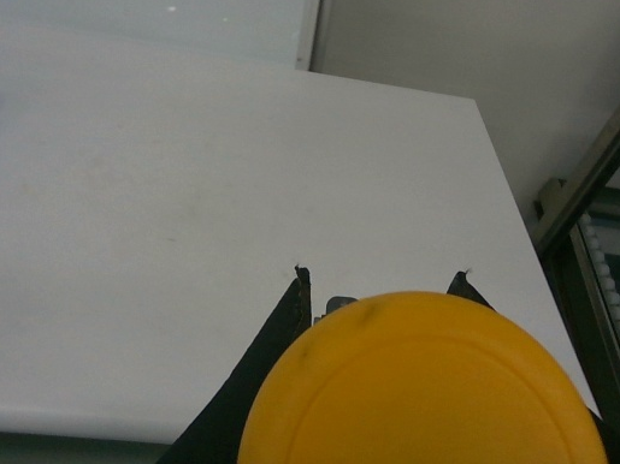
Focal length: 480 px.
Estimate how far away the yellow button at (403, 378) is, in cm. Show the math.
True size ≈ 4.2 cm
Endpoints: (266, 378), (568, 378)
Size in the image = 568 − 266 = 302 px
Distance = focal length × true size ÷ size in the image = 480 × 4.2 ÷ 302 = 6.7 cm
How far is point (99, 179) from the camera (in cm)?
45.5
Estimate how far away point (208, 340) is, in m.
0.359
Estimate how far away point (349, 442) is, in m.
0.060
